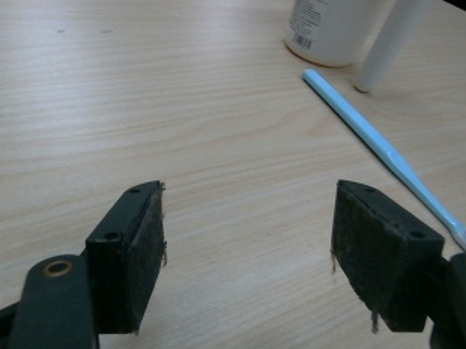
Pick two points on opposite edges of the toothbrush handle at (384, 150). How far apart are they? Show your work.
Physical size ≈ 15.5 cm
Edge pixels: (306, 69), (460, 229)
Size in pixels = √((460 − 306)² + (229 − 69)²) = 222 px
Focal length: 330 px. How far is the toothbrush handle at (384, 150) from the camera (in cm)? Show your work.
Distance from the camera = focal length × physical size ÷ size in pixels = 330 × 15.5 ÷ 222 = 23.0 cm
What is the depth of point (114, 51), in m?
0.236
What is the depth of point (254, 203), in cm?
16.5
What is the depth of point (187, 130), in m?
0.192
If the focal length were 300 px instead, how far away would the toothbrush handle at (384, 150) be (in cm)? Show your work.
Distance from the camera = focal length × physical size ÷ size in pixels = 300 × 15.5 ÷ 222 = 20.9 cm
